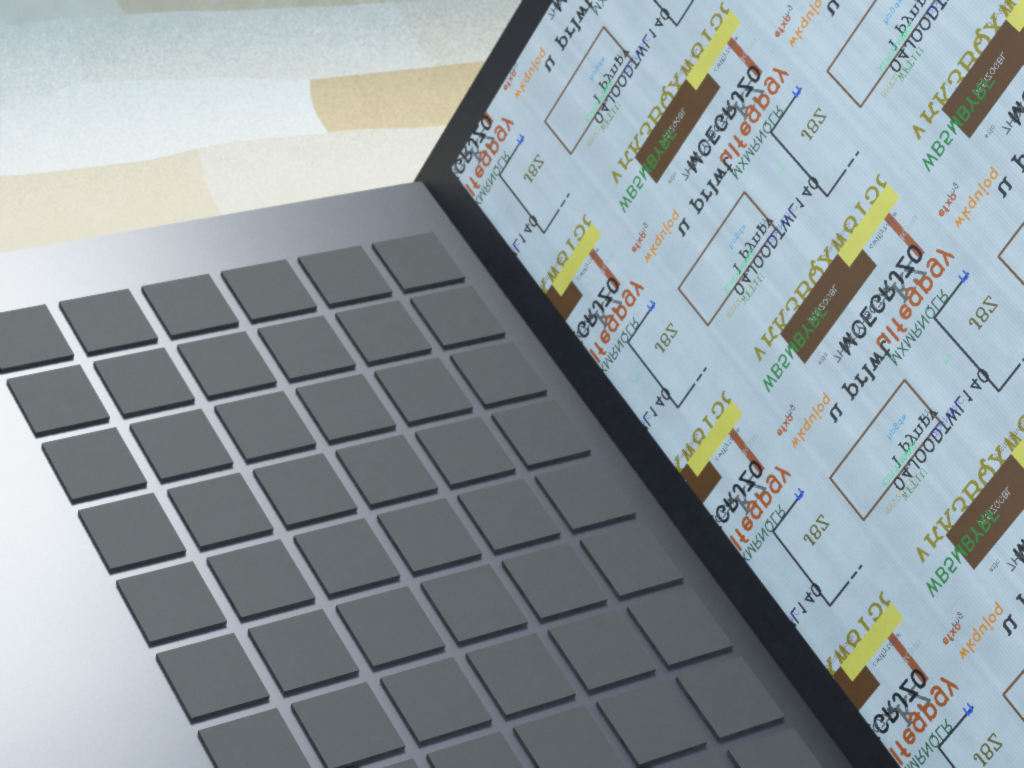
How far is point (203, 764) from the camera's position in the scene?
43.7 centimetres

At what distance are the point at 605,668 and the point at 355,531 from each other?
0.188ft

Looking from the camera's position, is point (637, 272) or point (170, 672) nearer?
point (170, 672)

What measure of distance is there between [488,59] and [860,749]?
18.5 centimetres

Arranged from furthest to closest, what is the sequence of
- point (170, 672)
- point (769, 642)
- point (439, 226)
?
point (439, 226) → point (769, 642) → point (170, 672)

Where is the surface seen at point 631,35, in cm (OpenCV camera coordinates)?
(2.6, -7.5, 52.5)

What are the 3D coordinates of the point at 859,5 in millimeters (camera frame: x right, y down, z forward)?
(69, -75, 479)

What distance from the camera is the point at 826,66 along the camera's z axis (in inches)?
19.08

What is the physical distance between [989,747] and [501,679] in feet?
0.304

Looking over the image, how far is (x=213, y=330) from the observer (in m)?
0.520

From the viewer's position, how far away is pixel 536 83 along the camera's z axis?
1.792ft

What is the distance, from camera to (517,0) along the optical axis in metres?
0.661

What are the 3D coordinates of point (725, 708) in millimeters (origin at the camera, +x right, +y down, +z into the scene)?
(42, 63, 475)

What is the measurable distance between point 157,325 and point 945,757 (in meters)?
0.188

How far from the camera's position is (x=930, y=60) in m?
0.466

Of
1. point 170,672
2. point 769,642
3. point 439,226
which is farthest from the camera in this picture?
point 439,226

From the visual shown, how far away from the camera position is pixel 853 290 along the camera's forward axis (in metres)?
0.477

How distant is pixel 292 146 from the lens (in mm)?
592

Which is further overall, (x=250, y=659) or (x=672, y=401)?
(x=672, y=401)

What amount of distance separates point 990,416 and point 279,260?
170 mm

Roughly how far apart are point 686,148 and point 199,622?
0.475ft

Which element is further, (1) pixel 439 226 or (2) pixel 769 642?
(1) pixel 439 226

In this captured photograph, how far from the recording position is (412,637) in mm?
469
